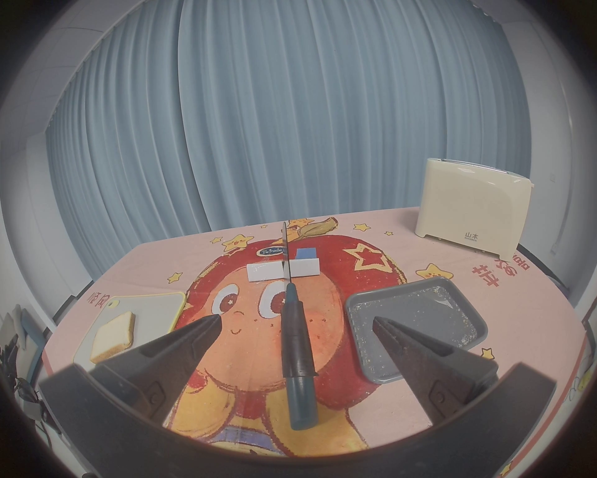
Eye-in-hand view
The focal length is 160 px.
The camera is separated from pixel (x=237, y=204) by 92.6 cm.
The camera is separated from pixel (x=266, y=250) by 33.7 cm.
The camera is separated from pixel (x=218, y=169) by 84.9 cm.
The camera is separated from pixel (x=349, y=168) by 84.3 cm.
